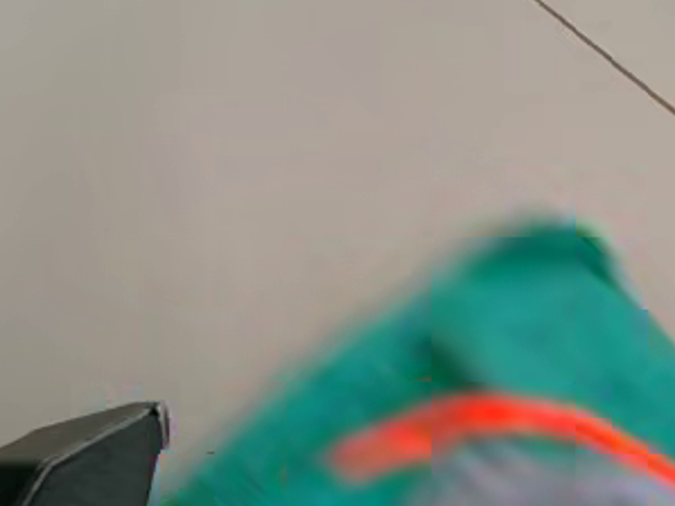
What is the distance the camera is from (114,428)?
0.090 meters

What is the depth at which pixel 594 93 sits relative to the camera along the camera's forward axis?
0.330m

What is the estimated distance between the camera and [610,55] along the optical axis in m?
0.345

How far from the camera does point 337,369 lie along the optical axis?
23.1 centimetres

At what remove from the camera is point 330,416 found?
219 mm

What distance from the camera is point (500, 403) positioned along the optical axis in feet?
0.726

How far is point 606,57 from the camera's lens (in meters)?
0.347
